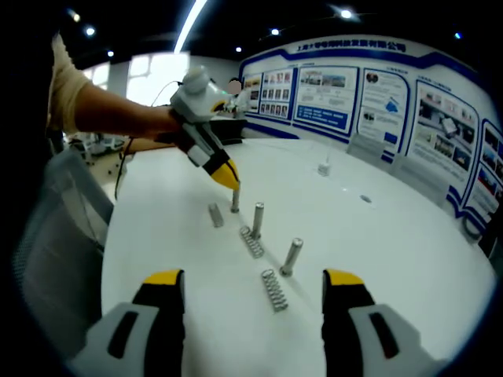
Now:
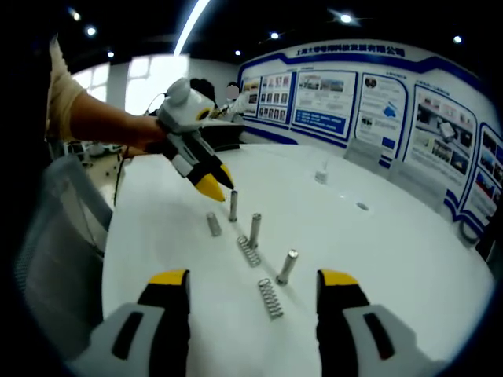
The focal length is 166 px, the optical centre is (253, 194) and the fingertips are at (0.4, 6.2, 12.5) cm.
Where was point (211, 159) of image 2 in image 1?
[220, 151]
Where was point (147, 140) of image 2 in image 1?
[158, 131]
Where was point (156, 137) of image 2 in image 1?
[168, 127]
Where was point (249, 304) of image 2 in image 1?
[252, 297]
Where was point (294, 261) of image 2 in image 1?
[298, 251]
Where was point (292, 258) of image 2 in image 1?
[297, 247]
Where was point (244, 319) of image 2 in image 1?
[246, 312]
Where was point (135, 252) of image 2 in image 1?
[136, 246]
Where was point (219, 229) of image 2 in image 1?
[221, 220]
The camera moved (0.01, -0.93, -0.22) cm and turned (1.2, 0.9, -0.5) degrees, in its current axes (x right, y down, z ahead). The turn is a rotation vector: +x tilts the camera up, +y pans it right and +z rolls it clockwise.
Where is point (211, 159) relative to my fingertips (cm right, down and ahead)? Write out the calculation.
Same point in image 1: (220, 151)
Lens distortion: small
With the camera's turn undone = (220, 151) rotated by (-1.2, -0.9, 0.5) degrees = (218, 154)
Parallax in x = 218 - 211 = 7 px, too small to triangulate
Estimated depth ~ 27.9 cm
Right of the camera ~ -7.5 cm
Down from the camera ~ -6.1 cm
From the fingertips = (right, down, depth) - fingertips = (-7.5, -6.1, 27.9) - (0.4, 6.2, 12.5) = (-7.9, -12.3, 15.4) cm
If I closed now, would that point be between the fingertips? no
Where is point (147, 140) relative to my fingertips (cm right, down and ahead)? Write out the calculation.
Same point in image 1: (158, 131)
Lens distortion: too large to triangulate
Estimated depth ~ 21.3 cm
Right of the camera ~ -16.9 cm
Down from the camera ~ -8.5 cm
From the fingertips = (right, down, depth) - fingertips = (-16.9, -8.5, 21.3) - (0.4, 6.2, 12.5) = (-17.3, -14.7, 8.8) cm
If I closed now, would that point be between the fingertips? no
